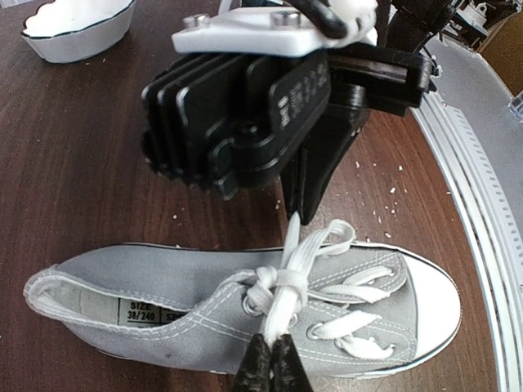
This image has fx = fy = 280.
### So if I just push forward from here, do I pass within 30 mm of the shoe @ (368, 310)? Answer yes or no.
No

### Distance from the jaw tips to the shoe @ (368, 310) along the approach axis? I need it in mm.
Roughly 30 mm.

### Estimate the gripper-frame move that brings the fingertips to the scalloped white bowl @ (96, 18). I need it in mm.
Approximately 230 mm left, 204 mm up and 270 mm forward.

